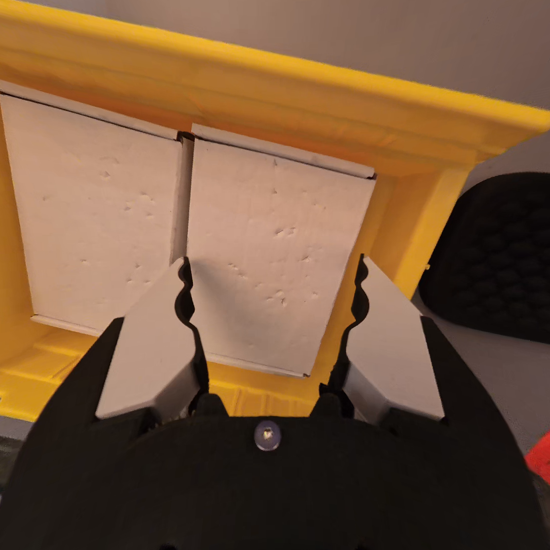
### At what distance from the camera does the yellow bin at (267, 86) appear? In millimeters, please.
87 millimeters

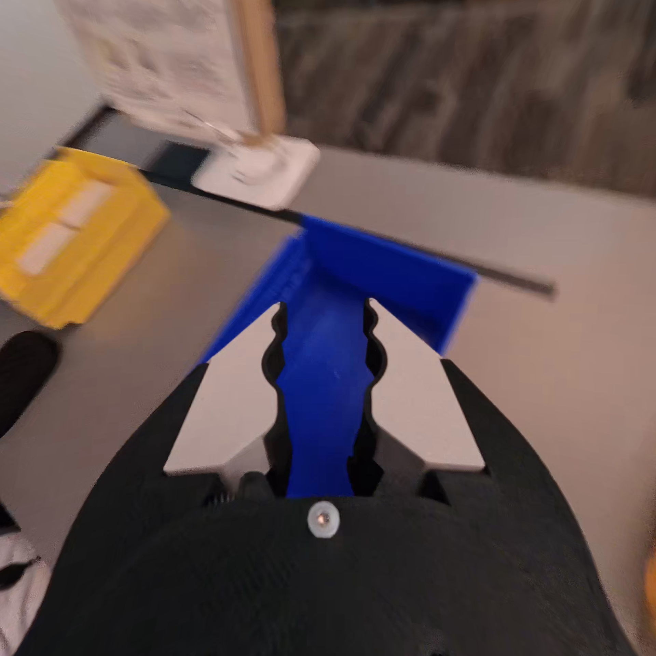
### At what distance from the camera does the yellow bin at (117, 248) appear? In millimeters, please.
492 millimeters

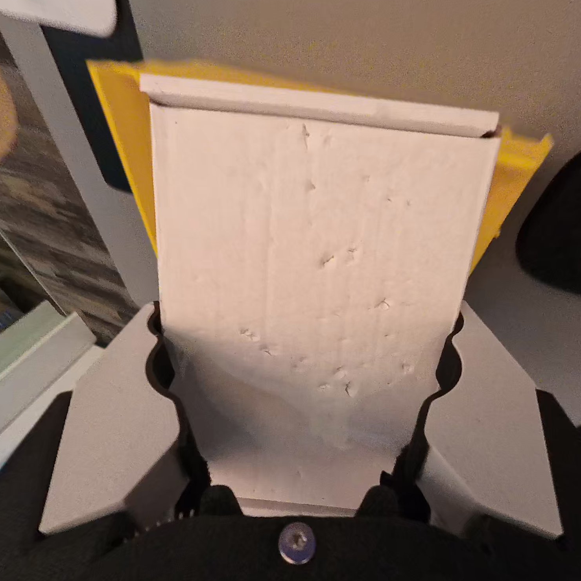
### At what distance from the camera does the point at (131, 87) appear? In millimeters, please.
259 millimeters

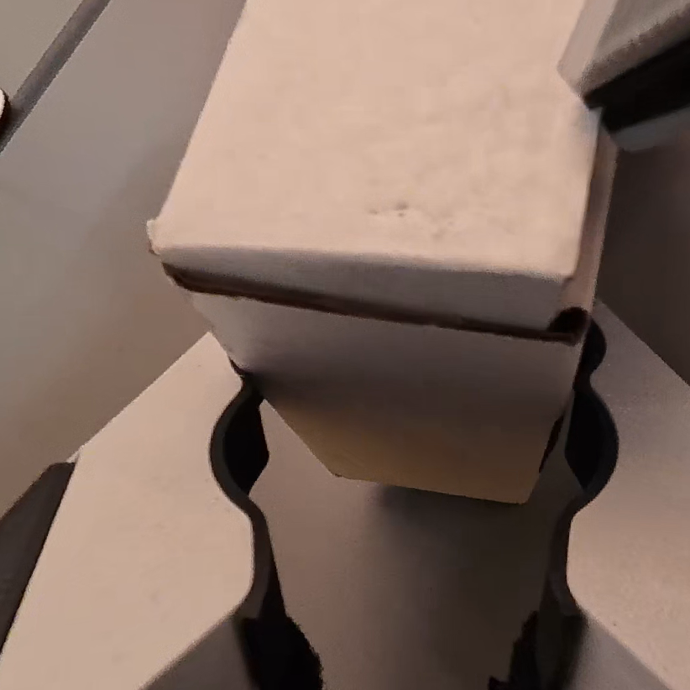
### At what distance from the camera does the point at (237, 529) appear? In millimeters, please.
82 millimeters

